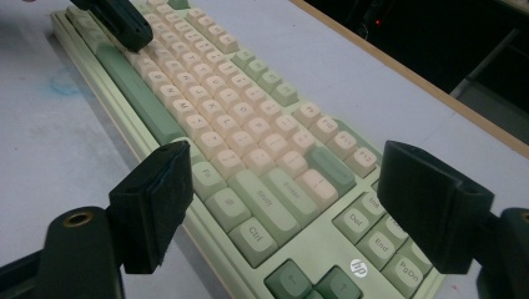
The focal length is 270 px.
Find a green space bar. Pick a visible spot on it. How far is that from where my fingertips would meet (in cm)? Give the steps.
Where the fingertips would meet: pixel (285, 165), depth ≈ 11.2 cm
Green space bar: pixel (159, 121), depth ≈ 18.2 cm
Forward = object depth − fingertip depth = 18.2 − 11.2 = 7.0 cm
Right of the fingertips ≈ -7.9 cm
Down from the fingertips ≈ -2.5 cm
Straight-line distance = √(forward² + right² + down²) = √(7.0² + (-7.9)² + (-2.5)²) = 10.8 cm
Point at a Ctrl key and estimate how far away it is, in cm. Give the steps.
Pixel: (250, 237)
Opposite edges: (241, 224), (265, 256)
Size in pixels = √((265 − 241)² + (256 − 224)²) = 40 px
Real size ≈ 2.1 cm
Distance = focal length × real size / size in pixels = 270 × 2.1 / 40 = 14.2 cm
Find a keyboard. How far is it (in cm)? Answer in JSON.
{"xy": [295, 233], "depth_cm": 15.5}
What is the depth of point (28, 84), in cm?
21.1
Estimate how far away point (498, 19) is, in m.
1.205
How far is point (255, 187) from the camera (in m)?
0.164
